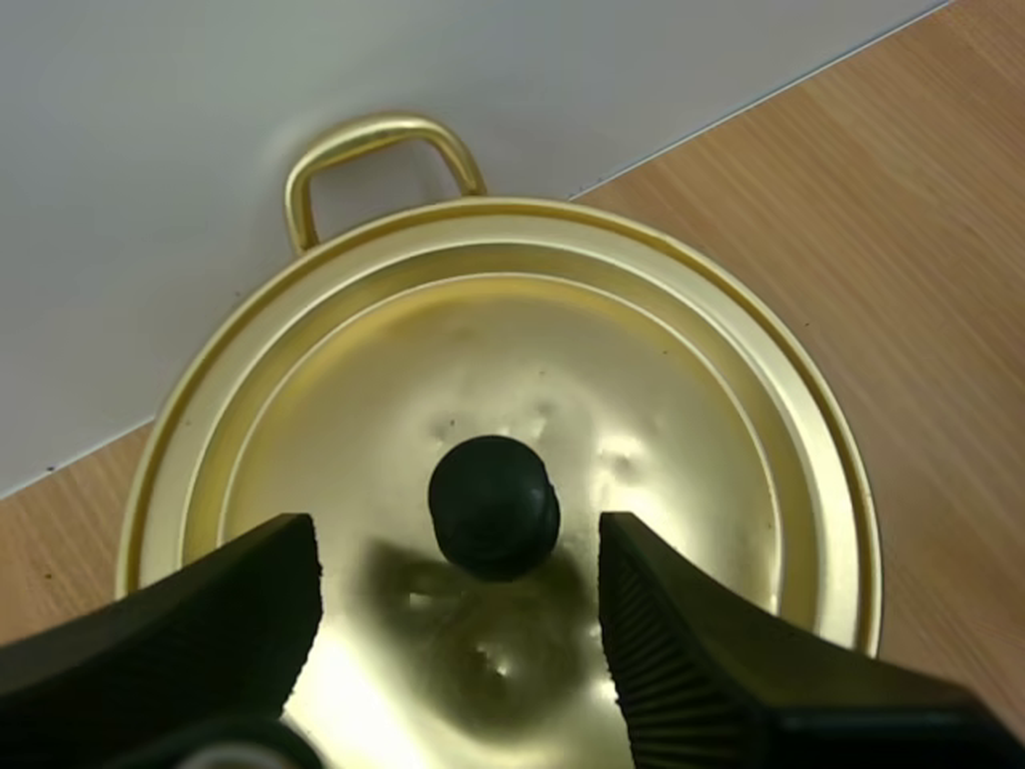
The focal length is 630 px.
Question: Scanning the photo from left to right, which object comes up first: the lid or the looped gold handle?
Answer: the looped gold handle

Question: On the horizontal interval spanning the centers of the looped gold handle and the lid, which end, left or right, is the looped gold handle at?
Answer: left

